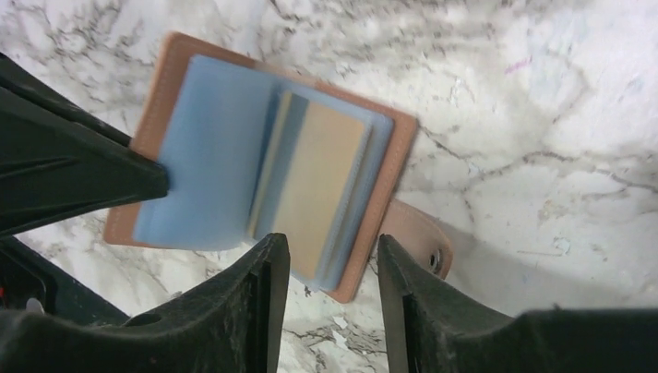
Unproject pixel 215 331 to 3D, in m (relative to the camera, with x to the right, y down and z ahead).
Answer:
(-0.019, 0.025, 0.068)

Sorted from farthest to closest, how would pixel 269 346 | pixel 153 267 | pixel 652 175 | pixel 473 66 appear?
pixel 153 267 → pixel 473 66 → pixel 652 175 → pixel 269 346

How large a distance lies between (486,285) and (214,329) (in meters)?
0.14

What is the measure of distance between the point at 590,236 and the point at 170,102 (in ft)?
0.59

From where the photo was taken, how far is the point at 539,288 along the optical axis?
16.7 centimetres

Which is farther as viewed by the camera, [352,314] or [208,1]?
[208,1]

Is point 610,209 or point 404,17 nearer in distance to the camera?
point 610,209

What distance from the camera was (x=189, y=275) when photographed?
0.903ft

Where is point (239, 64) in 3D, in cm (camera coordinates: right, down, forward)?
(-4.0, -5.5, 18.3)

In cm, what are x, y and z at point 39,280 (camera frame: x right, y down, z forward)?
(-25.8, 8.4, 36.3)

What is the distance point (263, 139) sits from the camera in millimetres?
205

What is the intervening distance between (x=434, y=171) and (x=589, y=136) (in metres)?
0.06

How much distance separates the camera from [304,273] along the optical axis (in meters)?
0.21

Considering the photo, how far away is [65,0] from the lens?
1.024 ft

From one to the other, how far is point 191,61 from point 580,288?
18.4 centimetres

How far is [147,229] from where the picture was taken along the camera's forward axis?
190mm

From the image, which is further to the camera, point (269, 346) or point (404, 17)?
point (404, 17)

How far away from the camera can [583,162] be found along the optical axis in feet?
0.51

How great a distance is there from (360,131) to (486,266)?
0.08 m

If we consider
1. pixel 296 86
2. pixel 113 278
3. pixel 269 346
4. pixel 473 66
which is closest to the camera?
pixel 269 346

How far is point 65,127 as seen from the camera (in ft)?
0.52

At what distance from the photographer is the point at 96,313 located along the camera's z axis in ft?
1.11

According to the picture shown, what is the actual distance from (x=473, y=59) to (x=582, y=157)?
60 millimetres
